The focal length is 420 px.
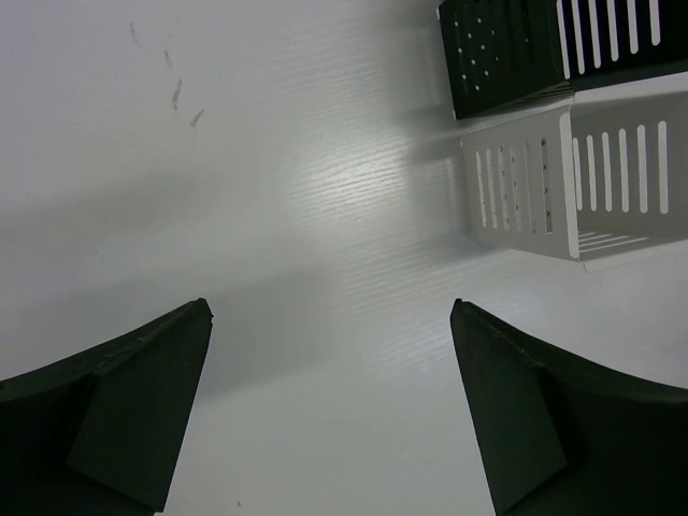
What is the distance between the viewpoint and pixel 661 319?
350 millimetres

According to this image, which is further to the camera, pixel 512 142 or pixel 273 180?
pixel 273 180

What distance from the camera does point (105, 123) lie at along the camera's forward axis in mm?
245

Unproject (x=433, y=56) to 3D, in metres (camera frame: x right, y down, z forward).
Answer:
(0.058, -0.136, 0.281)

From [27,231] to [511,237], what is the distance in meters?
0.29

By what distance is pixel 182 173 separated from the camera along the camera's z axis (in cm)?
25.7

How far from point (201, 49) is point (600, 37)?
23.8cm

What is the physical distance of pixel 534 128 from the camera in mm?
214

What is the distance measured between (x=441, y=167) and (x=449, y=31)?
0.281 feet

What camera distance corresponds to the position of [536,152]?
0.21m

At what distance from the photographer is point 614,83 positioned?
7.58 inches

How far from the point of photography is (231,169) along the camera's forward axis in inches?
10.36

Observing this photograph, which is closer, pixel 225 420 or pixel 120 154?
pixel 120 154

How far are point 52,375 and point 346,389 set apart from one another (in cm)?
23.4

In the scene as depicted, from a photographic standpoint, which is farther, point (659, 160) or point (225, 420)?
point (225, 420)

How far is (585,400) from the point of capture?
0.222 feet

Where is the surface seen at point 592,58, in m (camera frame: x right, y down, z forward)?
(0.150, -0.123, 0.256)

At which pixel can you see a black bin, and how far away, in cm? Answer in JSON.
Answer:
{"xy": [500, 54], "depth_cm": 22.4}

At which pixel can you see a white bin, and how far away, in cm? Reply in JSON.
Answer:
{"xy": [516, 188], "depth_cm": 24.0}
